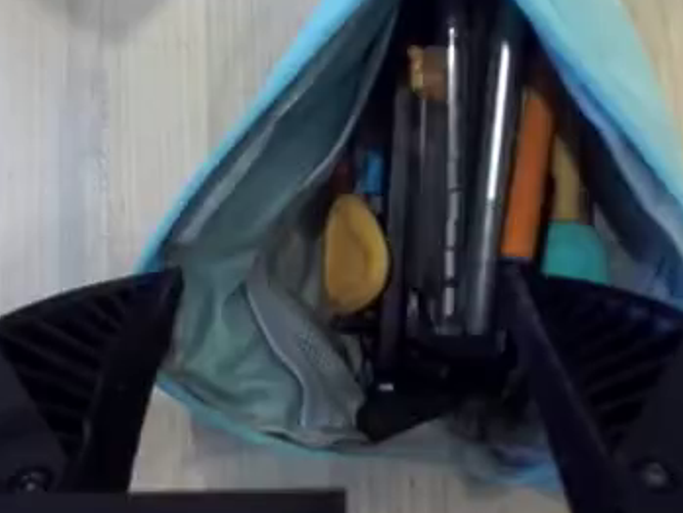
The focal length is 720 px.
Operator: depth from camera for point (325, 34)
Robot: 8.1 inches.
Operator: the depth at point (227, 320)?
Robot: 9.3 inches.
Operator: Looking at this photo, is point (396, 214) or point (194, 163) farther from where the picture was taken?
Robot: Point (194, 163).
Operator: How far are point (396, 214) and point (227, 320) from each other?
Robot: 2.6 inches.
